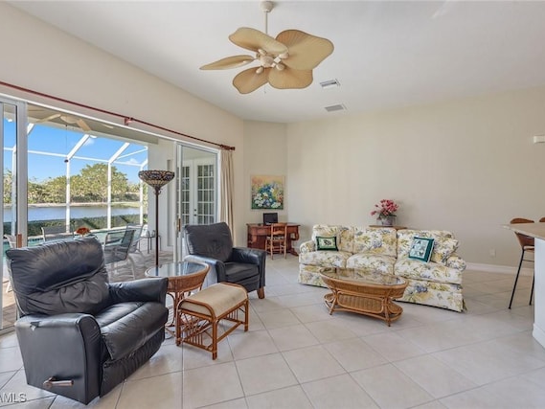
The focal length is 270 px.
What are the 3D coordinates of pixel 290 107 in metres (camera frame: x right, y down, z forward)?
(0.36, -1.94, 5.44)

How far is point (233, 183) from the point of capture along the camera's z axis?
18.9 feet

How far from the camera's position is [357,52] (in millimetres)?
3313

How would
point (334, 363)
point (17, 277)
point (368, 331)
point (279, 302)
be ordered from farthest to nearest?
point (279, 302) > point (368, 331) > point (334, 363) > point (17, 277)

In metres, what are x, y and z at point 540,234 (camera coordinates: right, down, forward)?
(2.23, 0.25, 2.30)

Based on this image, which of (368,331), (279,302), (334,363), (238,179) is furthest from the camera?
(238,179)

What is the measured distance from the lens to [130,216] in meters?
5.25

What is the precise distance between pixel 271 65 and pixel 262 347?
2483 mm

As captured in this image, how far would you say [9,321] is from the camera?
2.63 meters

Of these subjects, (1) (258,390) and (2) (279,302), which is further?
(2) (279,302)

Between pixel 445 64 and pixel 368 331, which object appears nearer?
pixel 368 331

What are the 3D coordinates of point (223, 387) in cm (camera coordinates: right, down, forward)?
(-35, 129, 189)

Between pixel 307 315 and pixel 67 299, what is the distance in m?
2.29

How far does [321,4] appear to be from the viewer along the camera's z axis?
2.49 m

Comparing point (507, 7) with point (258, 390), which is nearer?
point (258, 390)

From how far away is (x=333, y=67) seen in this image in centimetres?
370

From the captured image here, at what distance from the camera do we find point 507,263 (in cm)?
471

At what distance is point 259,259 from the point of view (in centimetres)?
360

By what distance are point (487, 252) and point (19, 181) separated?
6744 mm

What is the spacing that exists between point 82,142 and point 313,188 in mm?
4539

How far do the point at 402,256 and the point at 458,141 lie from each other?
107 inches

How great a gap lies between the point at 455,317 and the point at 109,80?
16.2 ft

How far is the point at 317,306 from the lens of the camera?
10.9ft
